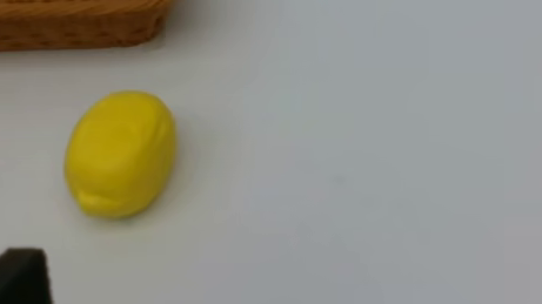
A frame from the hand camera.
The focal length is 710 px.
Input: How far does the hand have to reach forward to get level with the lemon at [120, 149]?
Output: Approximately 266 mm.
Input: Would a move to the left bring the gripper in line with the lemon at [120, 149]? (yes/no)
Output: Yes.
